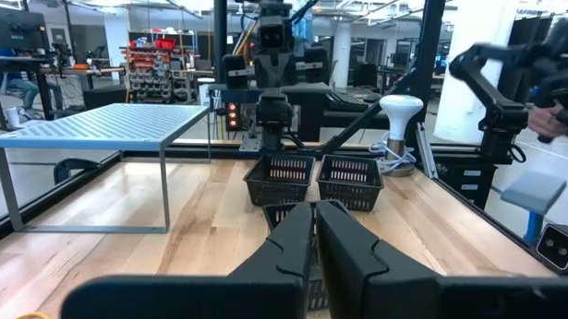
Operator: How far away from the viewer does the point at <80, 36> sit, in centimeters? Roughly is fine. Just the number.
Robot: 384
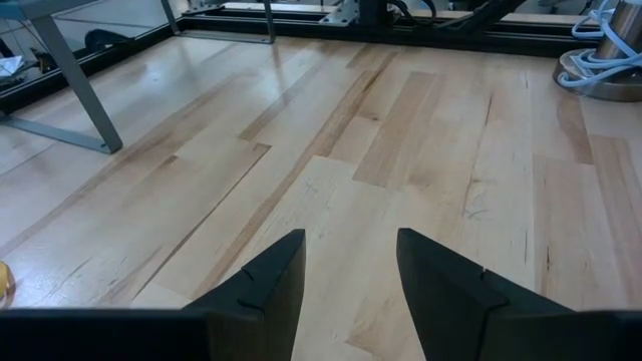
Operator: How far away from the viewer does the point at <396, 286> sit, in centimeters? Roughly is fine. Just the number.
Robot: 19
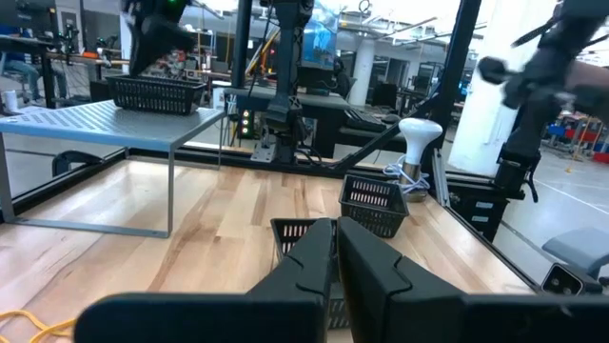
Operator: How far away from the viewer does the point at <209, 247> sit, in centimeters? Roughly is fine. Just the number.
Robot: 41
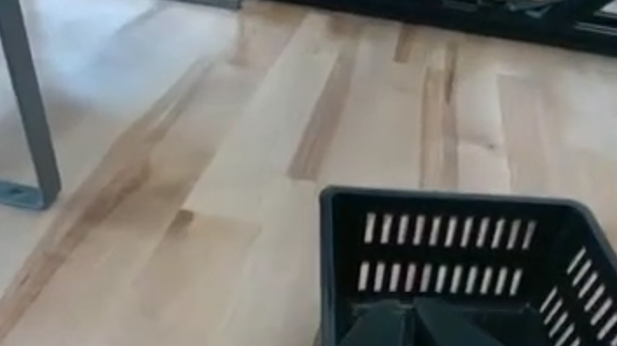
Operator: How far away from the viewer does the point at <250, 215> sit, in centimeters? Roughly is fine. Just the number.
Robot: 29
